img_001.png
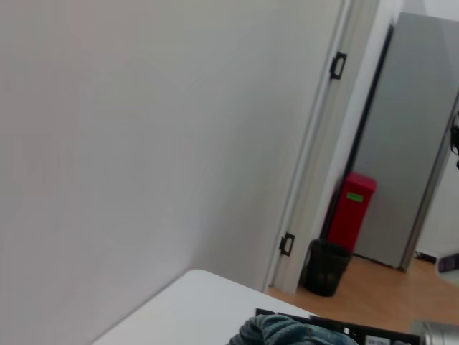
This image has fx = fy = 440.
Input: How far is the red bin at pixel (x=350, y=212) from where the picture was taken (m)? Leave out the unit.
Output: 2.97
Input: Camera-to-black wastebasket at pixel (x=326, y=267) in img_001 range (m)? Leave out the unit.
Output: 2.42
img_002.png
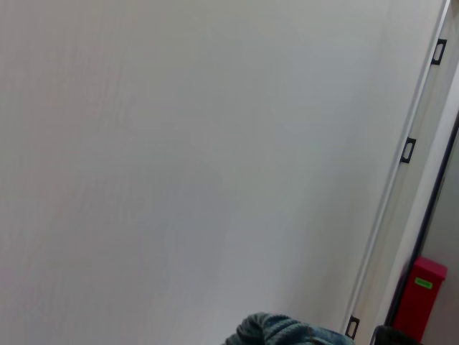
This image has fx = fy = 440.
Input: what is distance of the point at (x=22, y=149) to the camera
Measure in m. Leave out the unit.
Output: 0.28
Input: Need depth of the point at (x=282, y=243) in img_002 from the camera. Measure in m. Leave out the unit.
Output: 0.74
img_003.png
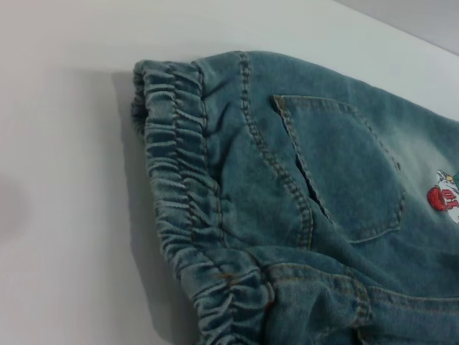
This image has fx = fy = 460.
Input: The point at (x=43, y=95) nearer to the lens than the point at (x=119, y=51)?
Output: yes
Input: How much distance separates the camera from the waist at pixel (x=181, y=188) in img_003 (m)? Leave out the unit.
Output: 0.24
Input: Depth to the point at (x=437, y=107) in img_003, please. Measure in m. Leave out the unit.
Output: 0.56
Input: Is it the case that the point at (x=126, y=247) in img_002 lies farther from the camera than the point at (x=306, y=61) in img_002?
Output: no
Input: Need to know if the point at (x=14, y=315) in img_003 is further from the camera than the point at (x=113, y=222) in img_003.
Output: no
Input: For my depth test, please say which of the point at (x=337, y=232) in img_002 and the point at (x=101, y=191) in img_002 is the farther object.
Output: point at (x=337, y=232) in img_002
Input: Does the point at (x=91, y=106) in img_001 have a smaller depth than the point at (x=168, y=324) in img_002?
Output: yes
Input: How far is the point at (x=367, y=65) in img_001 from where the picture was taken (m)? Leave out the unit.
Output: 2.32
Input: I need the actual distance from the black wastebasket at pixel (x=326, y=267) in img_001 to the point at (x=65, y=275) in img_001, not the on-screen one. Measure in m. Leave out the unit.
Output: 2.14
